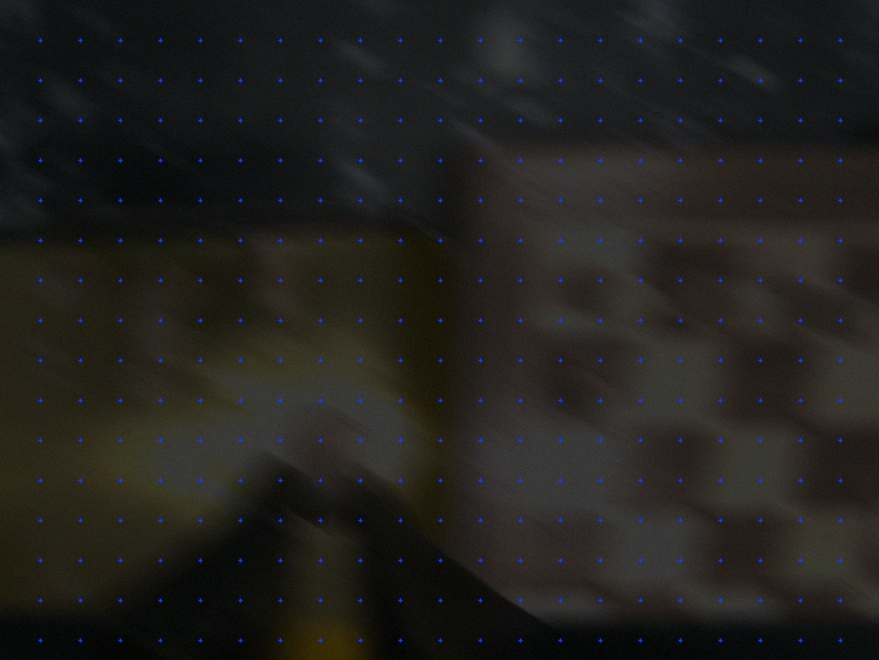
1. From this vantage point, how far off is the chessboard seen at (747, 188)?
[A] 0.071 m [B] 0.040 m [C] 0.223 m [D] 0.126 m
[C] 0.223 m
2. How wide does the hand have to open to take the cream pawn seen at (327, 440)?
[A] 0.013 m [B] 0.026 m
[A] 0.013 m
